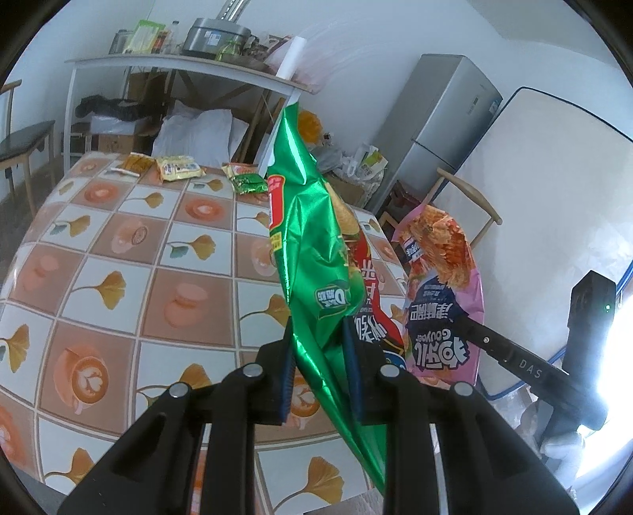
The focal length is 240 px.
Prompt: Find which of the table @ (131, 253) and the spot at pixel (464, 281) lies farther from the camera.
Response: table @ (131, 253)

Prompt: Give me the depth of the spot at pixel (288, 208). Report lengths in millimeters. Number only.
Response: 118

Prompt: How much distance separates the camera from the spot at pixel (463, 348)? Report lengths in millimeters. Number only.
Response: 186

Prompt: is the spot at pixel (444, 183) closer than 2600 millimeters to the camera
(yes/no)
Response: yes

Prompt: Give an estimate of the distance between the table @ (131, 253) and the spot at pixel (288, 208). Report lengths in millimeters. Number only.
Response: 238

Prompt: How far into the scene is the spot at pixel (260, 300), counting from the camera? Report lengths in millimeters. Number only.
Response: 278

